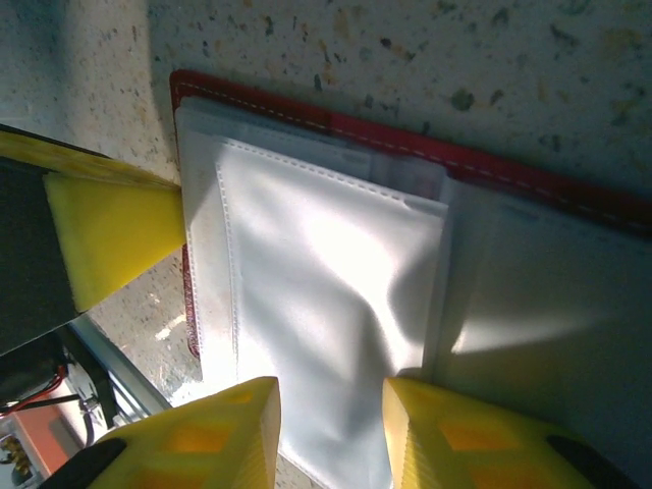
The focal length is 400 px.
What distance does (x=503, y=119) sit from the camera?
0.200 ft

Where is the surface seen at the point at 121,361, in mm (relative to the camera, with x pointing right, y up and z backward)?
(-143, -78, -275)

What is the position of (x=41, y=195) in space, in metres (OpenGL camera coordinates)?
(-0.064, 0.012, -0.089)

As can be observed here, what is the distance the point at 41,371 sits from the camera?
334 mm

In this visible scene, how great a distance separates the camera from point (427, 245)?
0.240 feet

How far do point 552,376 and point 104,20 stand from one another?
0.157 meters

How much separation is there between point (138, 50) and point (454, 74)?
0.102 m

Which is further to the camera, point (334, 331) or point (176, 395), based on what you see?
point (176, 395)

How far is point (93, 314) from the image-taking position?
10.59 inches

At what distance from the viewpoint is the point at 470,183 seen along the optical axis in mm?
66

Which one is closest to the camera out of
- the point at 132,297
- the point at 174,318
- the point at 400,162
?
the point at 400,162

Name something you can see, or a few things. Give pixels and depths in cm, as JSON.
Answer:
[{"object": "pocket leaf", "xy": [326, 285], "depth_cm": 9.4}]

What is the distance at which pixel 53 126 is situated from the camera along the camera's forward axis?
191 mm

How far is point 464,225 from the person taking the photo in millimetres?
69

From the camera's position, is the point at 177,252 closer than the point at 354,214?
No

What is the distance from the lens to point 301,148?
85 millimetres

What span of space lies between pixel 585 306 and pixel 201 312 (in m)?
0.116
